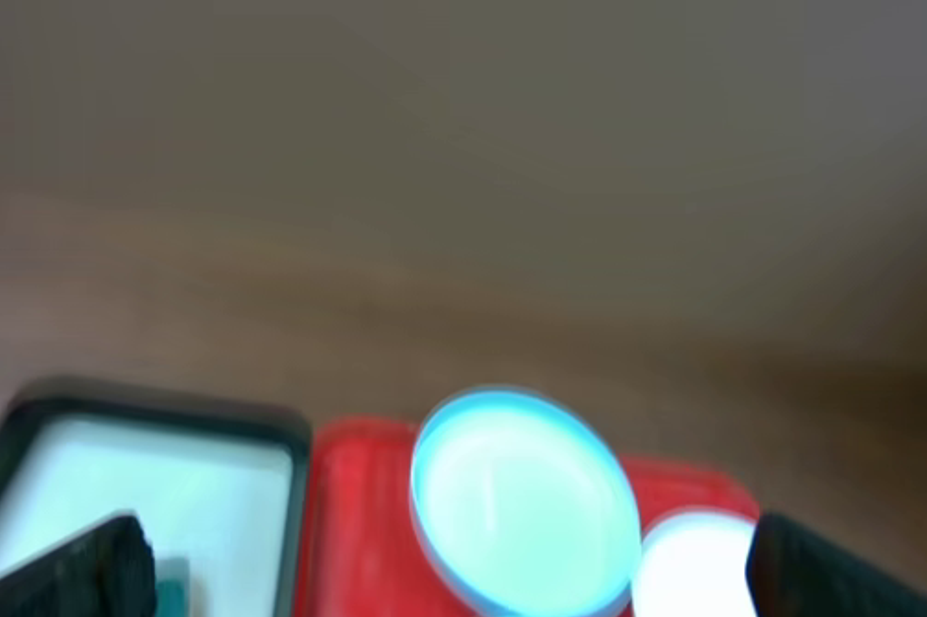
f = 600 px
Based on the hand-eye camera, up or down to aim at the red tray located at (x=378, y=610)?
down
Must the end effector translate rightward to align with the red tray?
no
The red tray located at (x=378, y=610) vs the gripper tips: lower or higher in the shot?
lower
